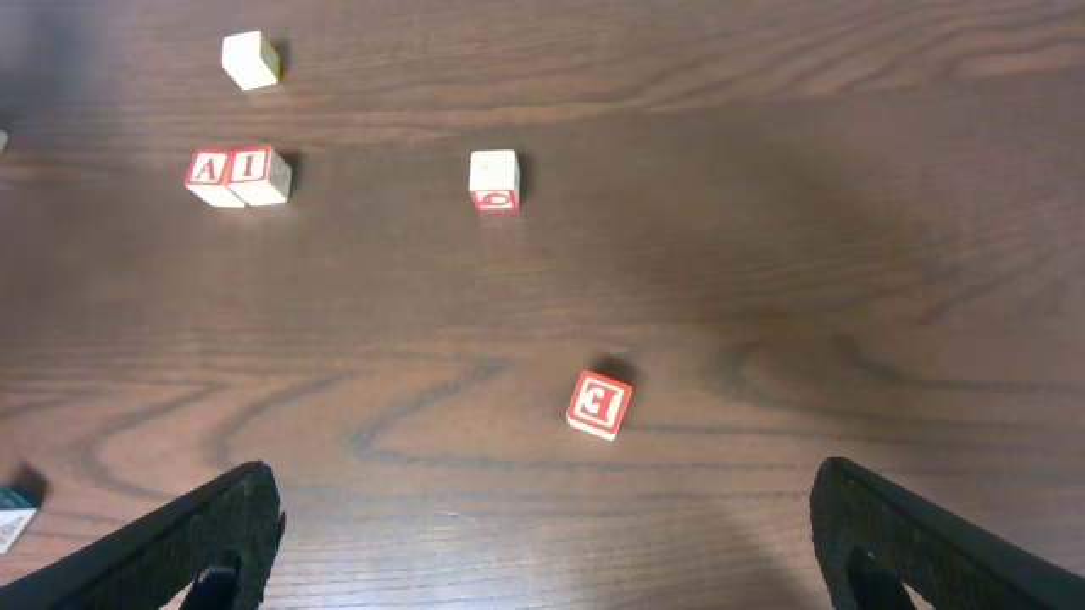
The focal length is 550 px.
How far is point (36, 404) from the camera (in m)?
0.38
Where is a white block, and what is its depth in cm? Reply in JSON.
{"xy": [250, 58], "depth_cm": 42.7}
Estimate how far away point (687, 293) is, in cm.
35.9
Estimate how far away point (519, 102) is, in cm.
42.2
